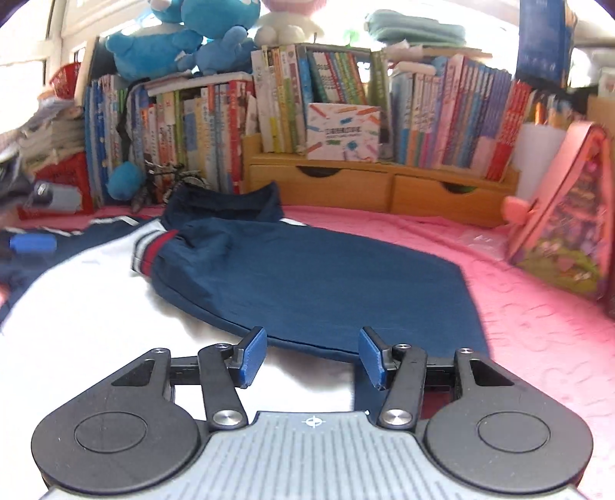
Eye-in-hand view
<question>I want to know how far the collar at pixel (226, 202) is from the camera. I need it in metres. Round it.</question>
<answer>The collar at pixel (226, 202) sits about 0.44 metres away.</answer>
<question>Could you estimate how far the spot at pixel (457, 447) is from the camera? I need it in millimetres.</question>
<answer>Roughly 43 millimetres.</answer>
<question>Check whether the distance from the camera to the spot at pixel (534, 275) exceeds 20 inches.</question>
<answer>Nope.</answer>
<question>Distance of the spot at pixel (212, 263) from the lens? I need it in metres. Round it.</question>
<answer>0.27 metres or so.</answer>
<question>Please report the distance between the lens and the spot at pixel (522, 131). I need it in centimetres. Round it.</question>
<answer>I'd estimate 38 centimetres.</answer>
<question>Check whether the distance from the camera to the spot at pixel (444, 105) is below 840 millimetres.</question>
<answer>Yep.</answer>
